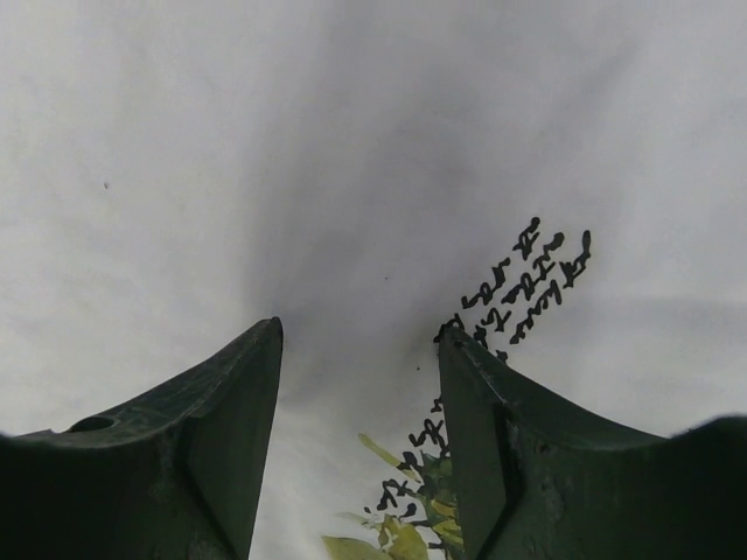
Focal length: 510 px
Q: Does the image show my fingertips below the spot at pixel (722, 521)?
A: No.
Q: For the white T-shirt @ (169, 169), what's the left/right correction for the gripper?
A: 5.4 cm left.
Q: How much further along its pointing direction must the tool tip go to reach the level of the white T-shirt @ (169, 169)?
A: Approximately 3.4 cm.
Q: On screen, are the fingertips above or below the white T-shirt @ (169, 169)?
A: Below.
